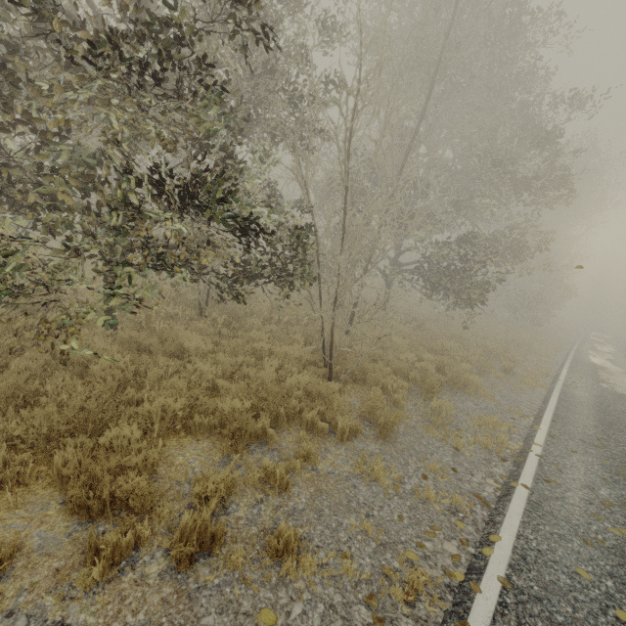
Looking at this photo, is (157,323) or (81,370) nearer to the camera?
(81,370)

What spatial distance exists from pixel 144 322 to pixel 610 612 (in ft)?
30.0

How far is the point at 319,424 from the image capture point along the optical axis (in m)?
5.53

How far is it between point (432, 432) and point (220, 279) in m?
5.76

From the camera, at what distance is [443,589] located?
3.32 metres

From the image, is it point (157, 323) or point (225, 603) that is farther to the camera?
point (157, 323)

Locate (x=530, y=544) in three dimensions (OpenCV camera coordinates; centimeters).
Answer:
(279, 297, 402)

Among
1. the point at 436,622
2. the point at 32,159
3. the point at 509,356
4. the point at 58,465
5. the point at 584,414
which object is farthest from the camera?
the point at 509,356

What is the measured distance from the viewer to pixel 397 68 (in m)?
14.8

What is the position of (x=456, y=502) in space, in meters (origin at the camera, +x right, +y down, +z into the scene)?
(2.12, 2.81, 4.64)

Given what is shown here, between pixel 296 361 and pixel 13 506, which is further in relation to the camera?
pixel 296 361

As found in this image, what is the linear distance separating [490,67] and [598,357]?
1951 centimetres

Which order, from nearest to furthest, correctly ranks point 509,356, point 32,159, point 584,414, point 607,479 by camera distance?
point 32,159
point 607,479
point 584,414
point 509,356

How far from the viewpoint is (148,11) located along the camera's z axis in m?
3.23

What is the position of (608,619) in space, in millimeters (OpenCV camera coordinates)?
(3050, 3161, 3227)

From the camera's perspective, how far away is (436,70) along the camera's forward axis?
1030 centimetres

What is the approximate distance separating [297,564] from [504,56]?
55.5 feet

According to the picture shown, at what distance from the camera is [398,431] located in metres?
6.31

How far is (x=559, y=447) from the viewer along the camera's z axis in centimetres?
688

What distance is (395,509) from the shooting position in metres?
4.31

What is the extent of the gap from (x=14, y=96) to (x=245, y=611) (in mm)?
7237

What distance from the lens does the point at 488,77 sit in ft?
46.3

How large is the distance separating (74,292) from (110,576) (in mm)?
3180
